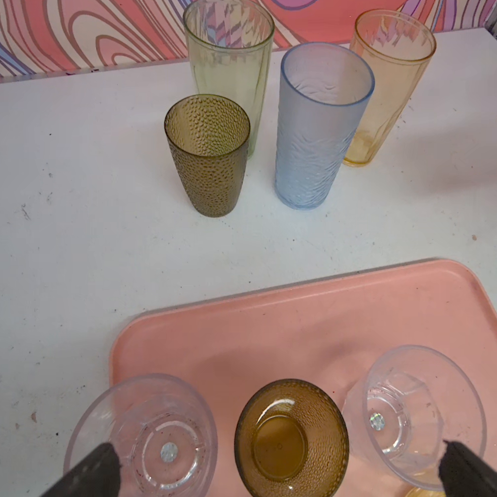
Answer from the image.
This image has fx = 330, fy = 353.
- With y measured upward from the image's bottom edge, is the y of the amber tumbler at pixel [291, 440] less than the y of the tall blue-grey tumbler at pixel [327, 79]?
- yes
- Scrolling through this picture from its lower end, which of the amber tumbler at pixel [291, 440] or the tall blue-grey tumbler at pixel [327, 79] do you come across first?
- the amber tumbler
